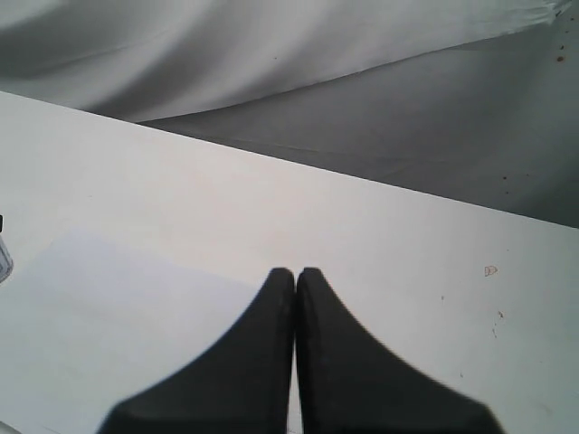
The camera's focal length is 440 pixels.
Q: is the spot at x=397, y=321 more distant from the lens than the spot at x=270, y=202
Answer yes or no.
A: No.
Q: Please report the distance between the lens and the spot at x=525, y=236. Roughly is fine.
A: 618 mm.
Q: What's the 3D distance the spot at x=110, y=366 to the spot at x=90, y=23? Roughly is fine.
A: 859 mm.
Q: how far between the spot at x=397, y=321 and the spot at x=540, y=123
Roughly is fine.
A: 570 mm.
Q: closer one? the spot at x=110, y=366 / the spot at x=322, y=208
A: The spot at x=110, y=366.
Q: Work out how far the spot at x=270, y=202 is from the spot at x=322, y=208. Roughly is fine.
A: 80 mm.
